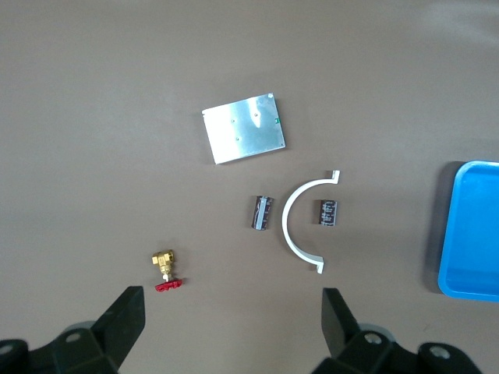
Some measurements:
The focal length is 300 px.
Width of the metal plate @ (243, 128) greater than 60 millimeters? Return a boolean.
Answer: True
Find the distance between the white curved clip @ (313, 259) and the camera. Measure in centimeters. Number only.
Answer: 57.9
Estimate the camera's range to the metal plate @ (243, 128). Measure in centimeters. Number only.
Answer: 54.2
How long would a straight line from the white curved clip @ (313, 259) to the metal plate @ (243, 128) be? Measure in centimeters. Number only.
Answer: 27.8
